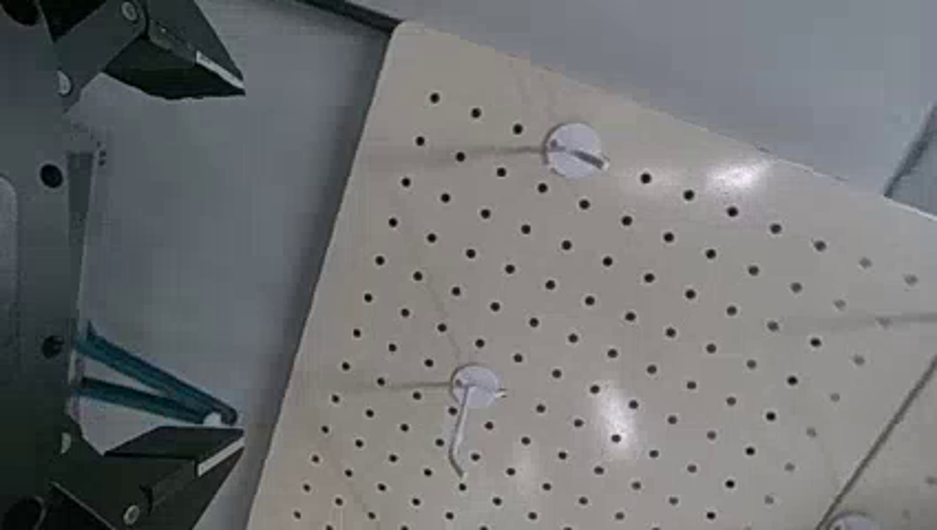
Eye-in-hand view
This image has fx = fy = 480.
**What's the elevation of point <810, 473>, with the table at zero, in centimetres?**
2.7

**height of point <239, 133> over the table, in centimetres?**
0.0

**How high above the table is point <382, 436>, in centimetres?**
2.9

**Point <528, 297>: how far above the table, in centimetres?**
2.8

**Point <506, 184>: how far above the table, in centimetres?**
2.8

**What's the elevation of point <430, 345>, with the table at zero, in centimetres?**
2.9

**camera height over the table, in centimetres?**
34.5

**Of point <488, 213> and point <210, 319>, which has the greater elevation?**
point <488, 213>

